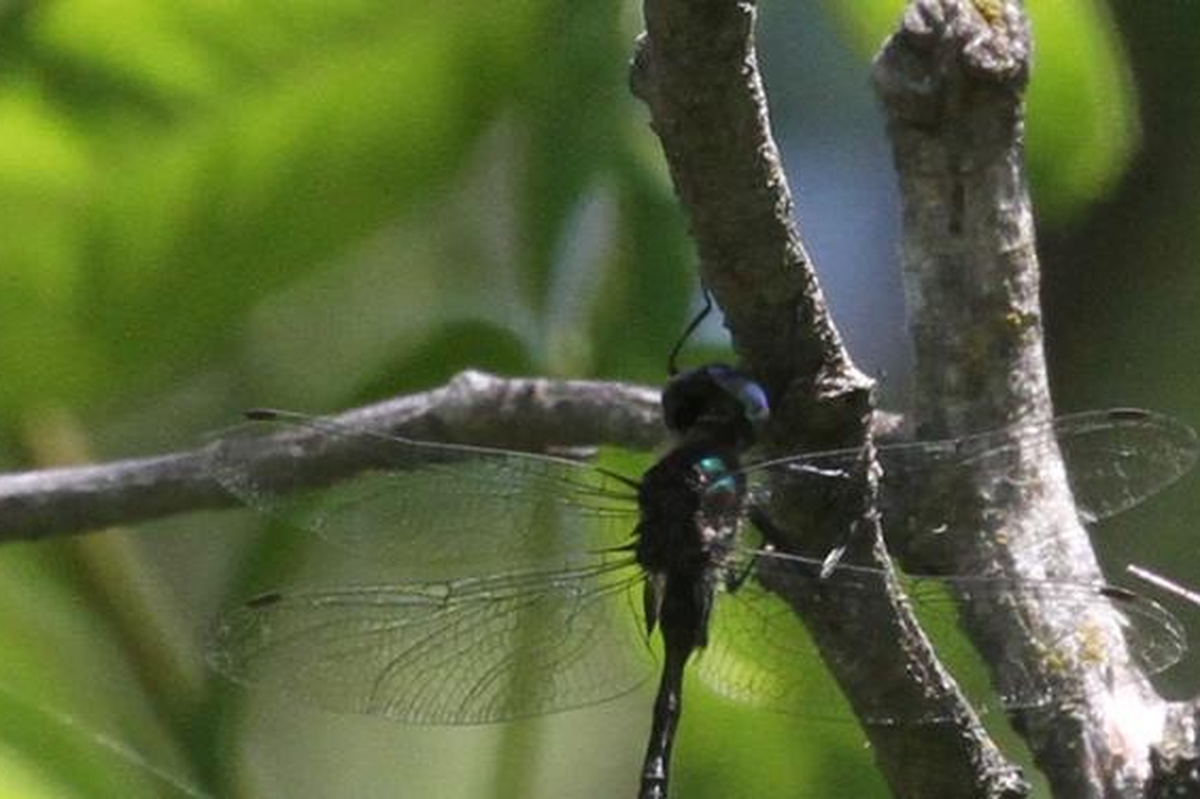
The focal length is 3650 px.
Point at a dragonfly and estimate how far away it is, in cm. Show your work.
Position in the image: (631, 585)
Opposite edges: (207, 644), (1192, 457)
Span in the image = √((1192 − 207)² + (644 − 457)²) = 1003 px
Physical span ≈ 7.0 cm
Distance from the camera = focal length × physical span / span in the image = 3650 × 7.0 / 1003 = 25.5 cm
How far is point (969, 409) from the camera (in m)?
0.213
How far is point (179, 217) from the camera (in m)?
0.253
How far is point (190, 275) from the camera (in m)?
0.253
